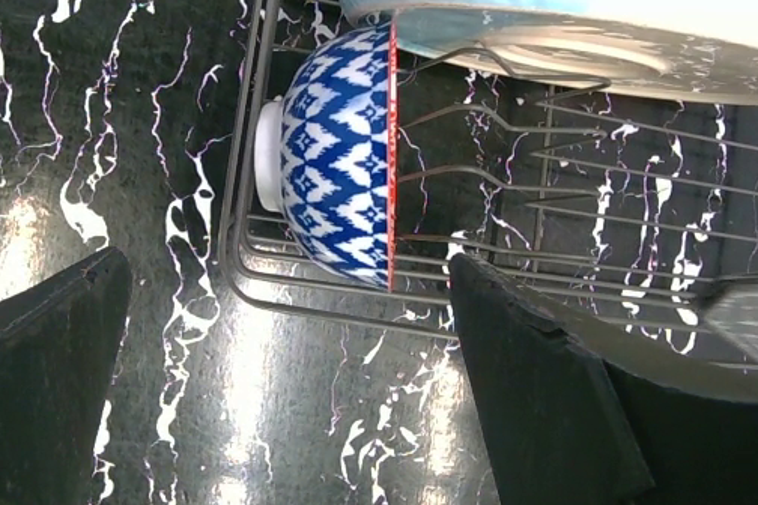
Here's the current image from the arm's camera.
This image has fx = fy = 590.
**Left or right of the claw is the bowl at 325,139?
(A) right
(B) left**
A

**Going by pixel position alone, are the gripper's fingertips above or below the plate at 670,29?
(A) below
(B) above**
A

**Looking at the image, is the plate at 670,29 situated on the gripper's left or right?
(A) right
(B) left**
A

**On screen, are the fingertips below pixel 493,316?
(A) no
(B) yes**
A

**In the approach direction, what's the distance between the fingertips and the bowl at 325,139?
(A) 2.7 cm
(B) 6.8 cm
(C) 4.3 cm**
B

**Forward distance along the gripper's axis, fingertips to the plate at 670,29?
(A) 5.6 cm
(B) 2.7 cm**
A

